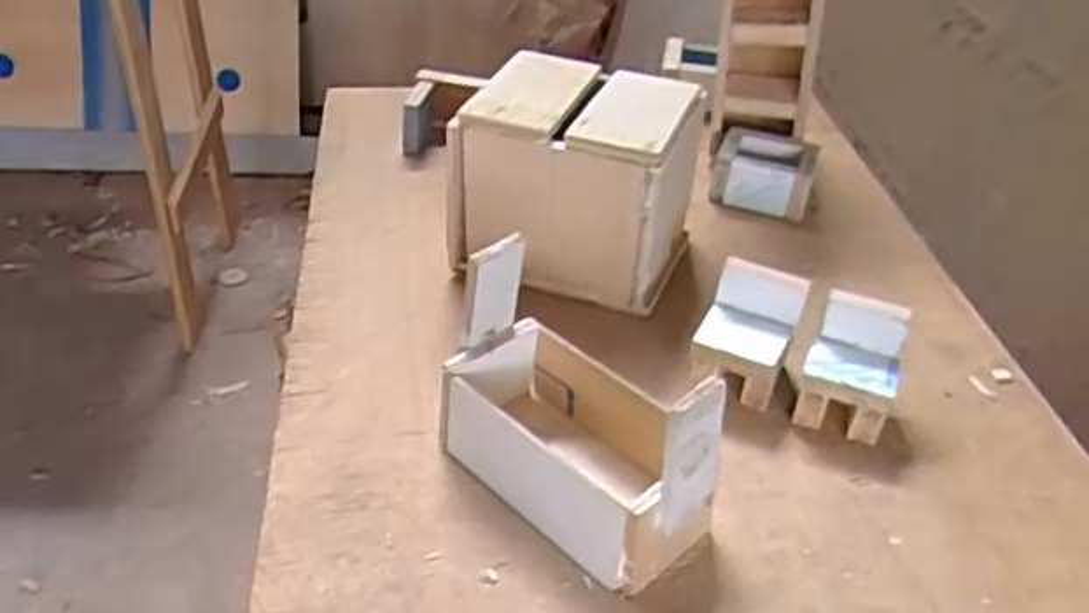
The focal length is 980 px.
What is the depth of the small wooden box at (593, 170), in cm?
76.8
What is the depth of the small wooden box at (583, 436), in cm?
56.6
